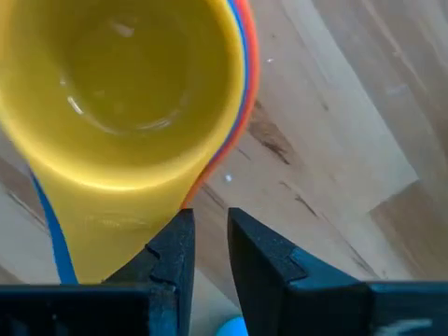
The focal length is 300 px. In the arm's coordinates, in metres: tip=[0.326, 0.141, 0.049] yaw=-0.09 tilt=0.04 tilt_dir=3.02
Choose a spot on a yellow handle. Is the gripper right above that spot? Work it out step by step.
Yellow handle: pixel (118, 237)
Spot straight below the gripper: (209, 166)
Error right in the picture ≈ -0.033 m
Error up in the picture ≈ -0.002 m
Picture right, in the arm's axes = (cos(yaw), sin(yaw)) = (cos(-0.09), sin(-0.09)) = (0.996, -0.090)
Picture up, in the arm's axes = (-sin(yaw), cos(yaw)) = (0.090, 0.996)
Move = error right * picture right + error up * picture up = -0.033 * (0.996, -0.090) + (-0.002) * (0.090, 0.996) = (-0.033, 0.001) m
New position = tip + move = (0.326, 0.141) + (-0.033, 0.001) = (0.293, 0.142) m
Distance to move = sqrt((-0.033)^2 + 0.001^2) = 0.033 m
Lined up (within 0.02 m)? 0.033 >= 0.02, so no
